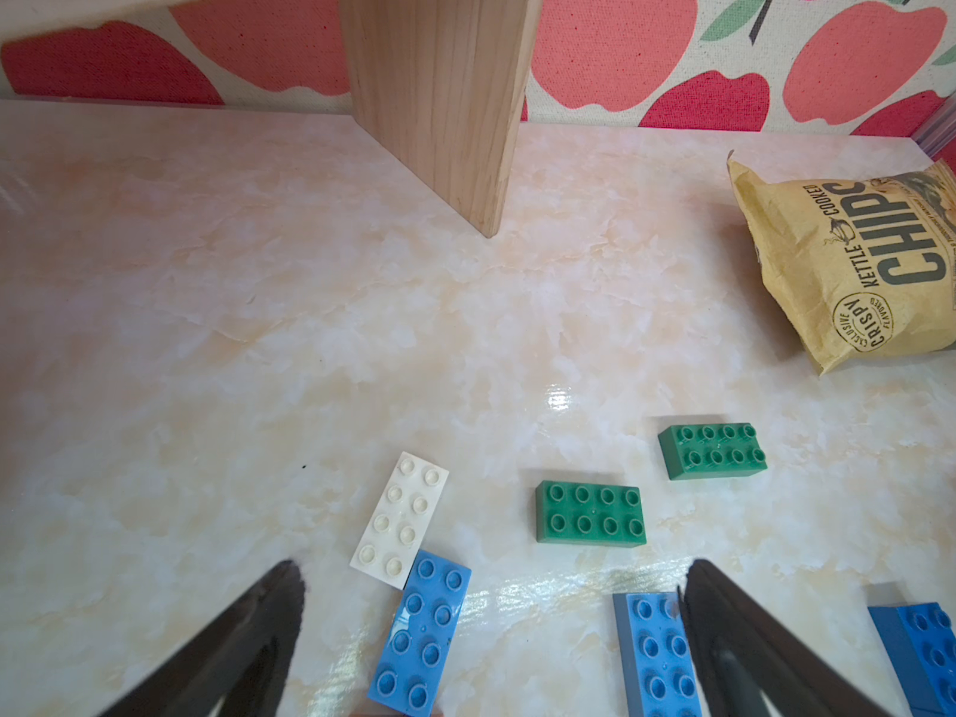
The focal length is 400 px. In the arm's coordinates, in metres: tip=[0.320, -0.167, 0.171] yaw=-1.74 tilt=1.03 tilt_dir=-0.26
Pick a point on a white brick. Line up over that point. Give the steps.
White brick: pixel (400, 519)
Where the gripper would land: (458, 599)
Error right in the picture: about -0.035 m
Error up in the picture: about 0.037 m
Picture right, in the arm's axes = (cos(yaw), sin(yaw)) = (cos(-1.74), sin(-1.74)) = (-0.168, -0.986)
Picture up, in the arm's axes = (-sin(yaw), cos(yaw)) = (0.986, -0.168)
Move = error right * picture right + error up * picture up = -0.035 * (-0.168, -0.986) + 0.037 * (0.986, -0.168) = (0.042, 0.028) m
New position = tip + move = (0.320, -0.167) + (0.042, 0.028) = (0.362, -0.139) m
Length of the move = sqrt(0.042^2 + 0.028^2) = 0.050 m
Lined up to begin with (within 0.02 m)? 0.050 >= 0.02, so no
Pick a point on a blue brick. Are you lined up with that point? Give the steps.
Blue brick: pixel (420, 632)
Where the gripper would land: (458, 599)
Error right in the picture: about -0.018 m
Error up in the picture: about -0.013 m
Picture right, in the arm's axes = (cos(yaw), sin(yaw)) = (cos(-1.74), sin(-1.74)) = (-0.168, -0.986)
Picture up, in the arm's axes = (-sin(yaw), cos(yaw)) = (0.986, -0.168)
Move = error right * picture right + error up * picture up = -0.018 * (-0.168, -0.986) + (-0.013) * (0.986, -0.168) = (-0.010, 0.020) m
New position = tip + move = (0.320, -0.167) + (-0.010, 0.020) = (0.310, -0.147) m
Length of the move = sqrt((-0.010)^2 + 0.020^2) = 0.022 m
Lined up (within 0.02 m)? 0.022 >= 0.02, so no
